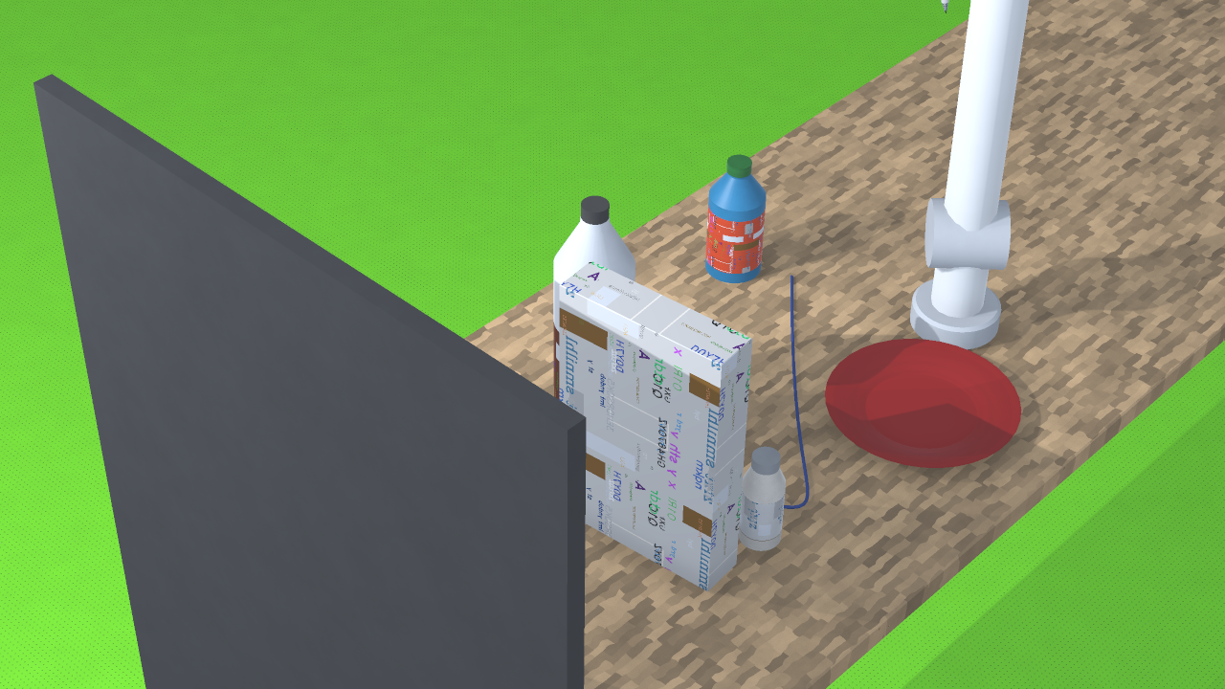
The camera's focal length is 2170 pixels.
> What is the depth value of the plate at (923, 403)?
250 centimeters.
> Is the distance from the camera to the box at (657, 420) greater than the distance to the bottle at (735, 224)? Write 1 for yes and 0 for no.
0
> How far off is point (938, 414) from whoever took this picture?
249 centimeters.
